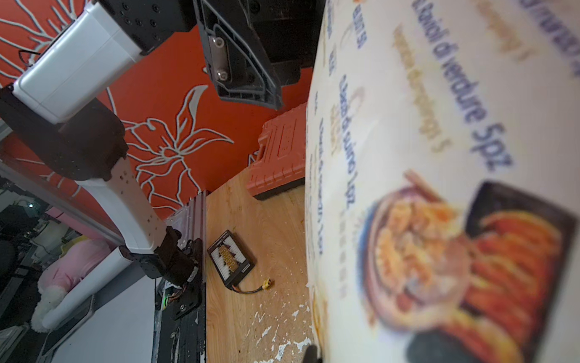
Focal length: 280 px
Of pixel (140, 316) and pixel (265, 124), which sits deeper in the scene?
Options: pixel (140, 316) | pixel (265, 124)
pixel (265, 124)
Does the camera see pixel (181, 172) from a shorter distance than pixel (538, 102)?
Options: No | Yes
No
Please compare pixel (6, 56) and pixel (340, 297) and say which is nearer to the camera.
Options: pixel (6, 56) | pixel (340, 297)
pixel (340, 297)
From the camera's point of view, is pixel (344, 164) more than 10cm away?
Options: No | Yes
No
